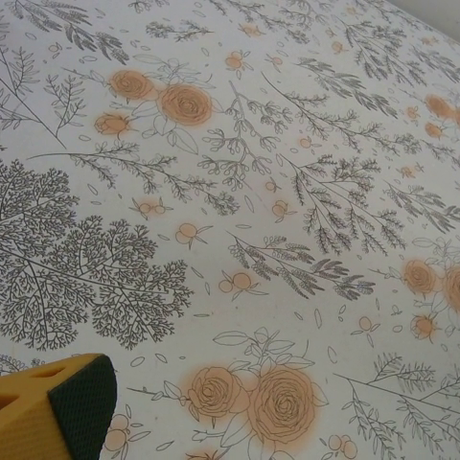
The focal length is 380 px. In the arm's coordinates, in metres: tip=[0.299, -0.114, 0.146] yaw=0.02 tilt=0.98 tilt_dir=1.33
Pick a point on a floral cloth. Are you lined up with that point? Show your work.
Floral cloth: pixel (292, 206)
Going straight down, the gripper lands at: (207, 404)
Error right in the image ≈ 0.050 m
Error up in the image ≈ 0.134 m
Image right, in the arm's axes = (cos(yaw), sin(yaw)) = (cos(0.02), sin(0.02)) = (1.000, 0.020)
Image up, in the arm's axes = (-sin(yaw), cos(yaw)) = (-0.020, 1.000)
Move = error right × image right + error up × image up = 0.050 × (1.000, 0.020) + 0.134 × (-0.020, 1.000) = (0.047, 0.135) m
New position = tip + move = (0.299, -0.114) + (0.047, 0.135) = (0.346, 0.021) m
Length of the move = √(0.047² + 0.135²) = 0.143 m
Lined up (within 0.02 m)? 0.143 ≥ 0.02, so no
